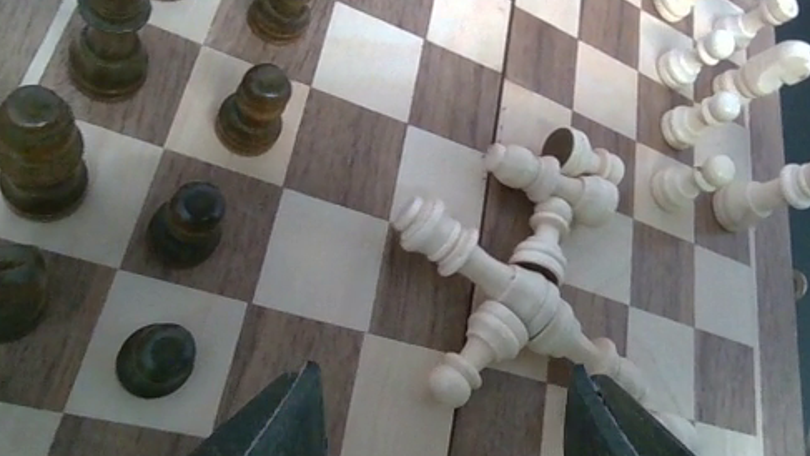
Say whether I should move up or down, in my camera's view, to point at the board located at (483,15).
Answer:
up
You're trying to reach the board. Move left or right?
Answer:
right
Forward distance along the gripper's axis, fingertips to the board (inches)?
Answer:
6
